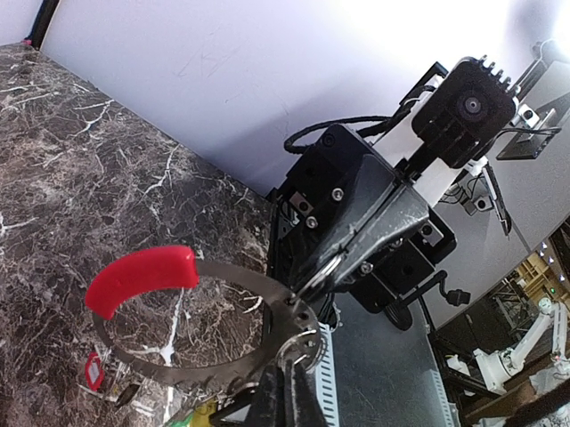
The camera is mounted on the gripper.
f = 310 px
Please report how much more distance separates the camera from the spot at pixel (414, 28) than from the spot at pixel (227, 286). No need to be exact. Don't use digits.
eleven centimetres

I want to know how far the spot at pixel (414, 28) is from the spot at pixel (151, 173). No need to be exact. Don't use digits.
fifty-eight centimetres

Find the depth of the spot at pixel (475, 138). No need to be exact. Don't use digits.
twelve centimetres

How far is the spot at pixel (297, 370) from the spot at pixel (475, 138)? No need to be exact. Don't use digits.
twelve centimetres

I'd like to know which is nearer the camera: the spot at pixel (151, 173) or the spot at pixel (297, 370).
the spot at pixel (297, 370)

